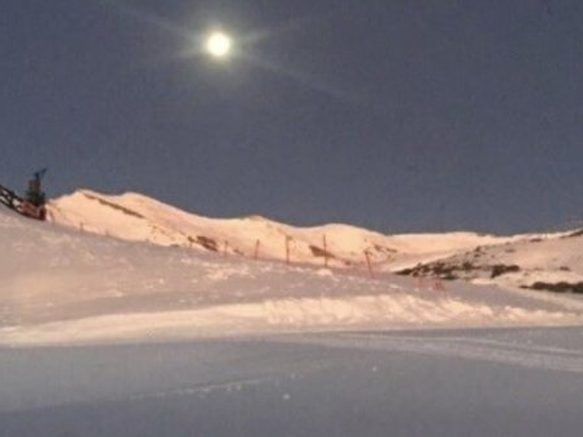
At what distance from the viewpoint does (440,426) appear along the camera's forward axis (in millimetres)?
7013

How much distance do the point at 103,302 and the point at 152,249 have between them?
7.95 m

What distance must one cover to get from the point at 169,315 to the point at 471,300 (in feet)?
30.6

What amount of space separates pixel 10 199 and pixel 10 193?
0.27 meters

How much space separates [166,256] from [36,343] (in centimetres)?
1378

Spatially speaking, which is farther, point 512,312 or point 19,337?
point 512,312

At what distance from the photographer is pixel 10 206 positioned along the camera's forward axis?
36868mm

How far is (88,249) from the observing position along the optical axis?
1092 inches

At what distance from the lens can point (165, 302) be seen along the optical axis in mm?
21663

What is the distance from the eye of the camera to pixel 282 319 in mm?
20360

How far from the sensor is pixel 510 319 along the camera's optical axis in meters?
22.6

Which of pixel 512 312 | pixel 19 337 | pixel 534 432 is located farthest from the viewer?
pixel 512 312

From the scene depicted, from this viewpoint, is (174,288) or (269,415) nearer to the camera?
(269,415)

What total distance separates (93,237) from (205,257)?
14.9ft

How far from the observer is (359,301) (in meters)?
22.8

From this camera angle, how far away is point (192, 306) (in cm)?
2111

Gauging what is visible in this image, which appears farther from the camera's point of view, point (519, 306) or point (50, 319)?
point (519, 306)

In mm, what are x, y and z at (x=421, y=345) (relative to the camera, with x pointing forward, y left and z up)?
(12473, -1789, -1745)

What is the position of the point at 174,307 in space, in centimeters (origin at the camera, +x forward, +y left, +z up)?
(2099, 271, -207)

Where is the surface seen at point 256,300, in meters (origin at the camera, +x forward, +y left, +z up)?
(22.22, 0.85, -2.00)

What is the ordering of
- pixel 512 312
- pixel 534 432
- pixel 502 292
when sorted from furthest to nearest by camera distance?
pixel 502 292
pixel 512 312
pixel 534 432

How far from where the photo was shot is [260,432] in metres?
6.88

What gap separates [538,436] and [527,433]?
109 millimetres
